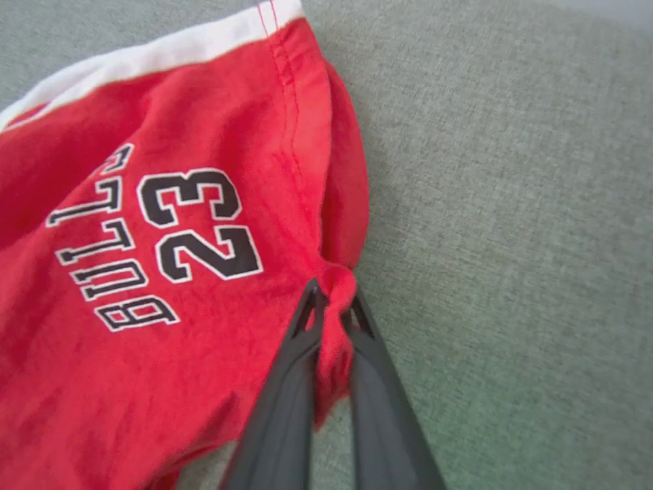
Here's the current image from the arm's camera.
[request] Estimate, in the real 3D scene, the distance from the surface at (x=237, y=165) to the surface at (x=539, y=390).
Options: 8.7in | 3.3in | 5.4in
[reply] 5.4in
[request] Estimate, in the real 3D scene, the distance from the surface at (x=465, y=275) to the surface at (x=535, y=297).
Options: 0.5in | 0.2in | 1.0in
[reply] 1.0in
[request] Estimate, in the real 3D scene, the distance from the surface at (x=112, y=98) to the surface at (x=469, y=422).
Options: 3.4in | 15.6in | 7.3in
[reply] 7.3in
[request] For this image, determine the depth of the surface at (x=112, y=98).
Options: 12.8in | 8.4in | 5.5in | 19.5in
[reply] 5.5in
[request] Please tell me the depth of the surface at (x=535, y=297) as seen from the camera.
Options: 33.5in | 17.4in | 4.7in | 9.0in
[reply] 4.7in
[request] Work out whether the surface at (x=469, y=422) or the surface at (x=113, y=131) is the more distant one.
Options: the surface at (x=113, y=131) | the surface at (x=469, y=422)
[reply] the surface at (x=113, y=131)
